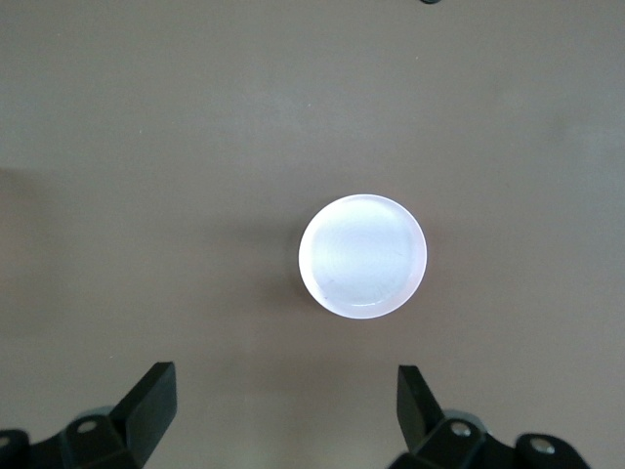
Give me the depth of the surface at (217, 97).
Roughly 52.5 cm from the viewpoint.
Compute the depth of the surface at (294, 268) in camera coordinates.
Maybe 56.9 cm.
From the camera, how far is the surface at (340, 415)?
Estimated at 61.4 cm.
